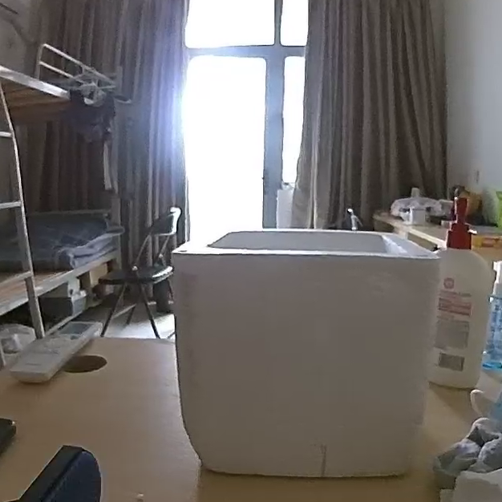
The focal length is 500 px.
(1) In a horizontally flipped, selfie-style version of this photo, is the white remote on the right or left?
Solution: Right.
(2) Relative to the white remote, is the camera's pointing error a leftward one?
Solution: No.
